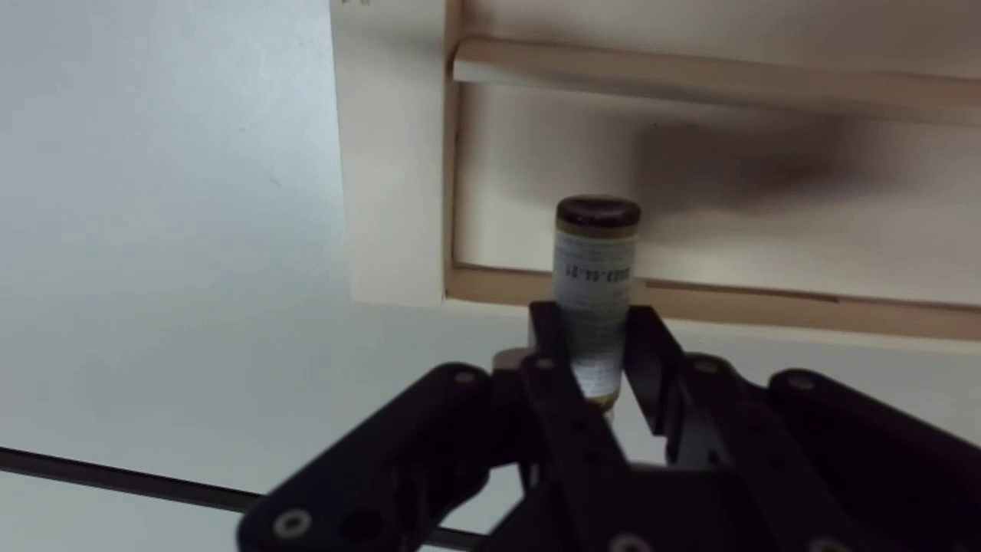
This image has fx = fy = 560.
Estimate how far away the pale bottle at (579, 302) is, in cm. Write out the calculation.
Real size ~ 2.2 cm
Opposite edges: (552, 300), (628, 308)
Size in the image = sqrt((628 - 552)**2 + (308 - 300)**2) = 76 px
Depth = focal length * real size / size in the image = 560 * 2.2 / 76 = 16.2 cm
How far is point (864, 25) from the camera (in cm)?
17.8
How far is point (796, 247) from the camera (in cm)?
22.1
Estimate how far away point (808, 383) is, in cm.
11.9
